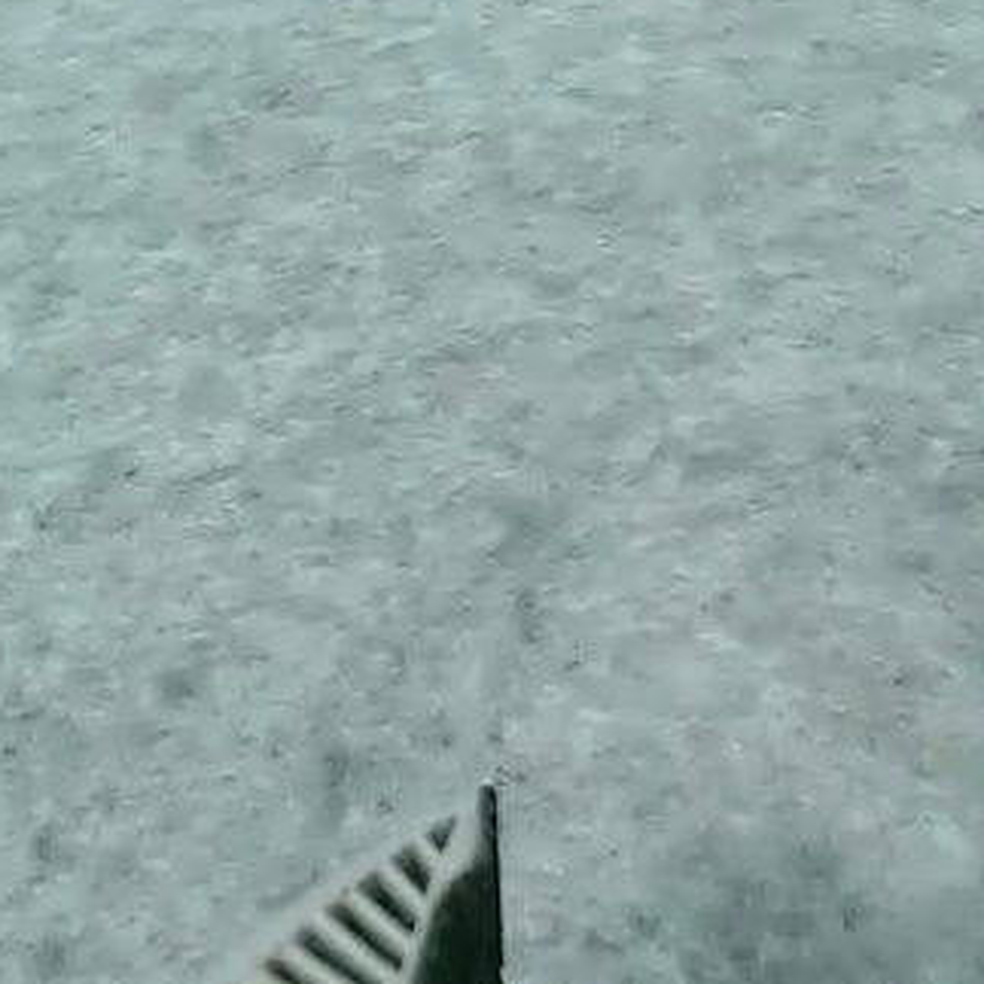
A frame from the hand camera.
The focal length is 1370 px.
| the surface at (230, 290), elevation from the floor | 0.0 centimetres |
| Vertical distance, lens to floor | 18.4 centimetres |
